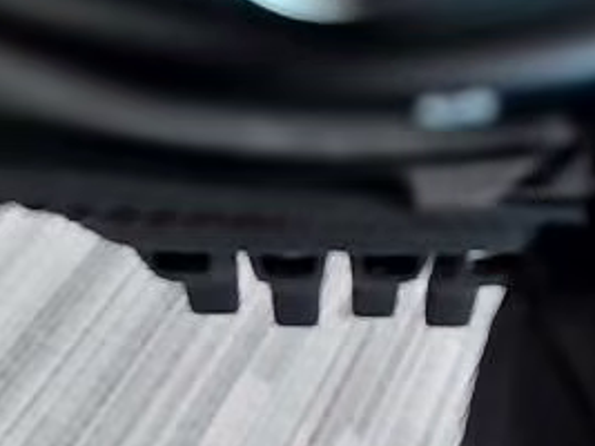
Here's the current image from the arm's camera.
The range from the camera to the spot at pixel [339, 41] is 4.5 cm.
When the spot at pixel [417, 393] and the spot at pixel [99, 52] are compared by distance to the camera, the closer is the spot at pixel [99, 52].
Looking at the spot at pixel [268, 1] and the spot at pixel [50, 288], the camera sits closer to the spot at pixel [268, 1].
